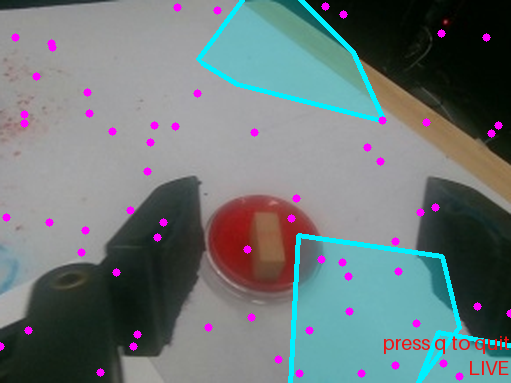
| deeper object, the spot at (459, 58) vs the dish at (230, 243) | spot at (459, 58) |
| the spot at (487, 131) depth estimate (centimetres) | 155.1 |
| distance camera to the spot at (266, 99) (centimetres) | 38.7 |
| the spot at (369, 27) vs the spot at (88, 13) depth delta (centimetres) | 117.9 |
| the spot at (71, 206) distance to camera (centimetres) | 26.2 |
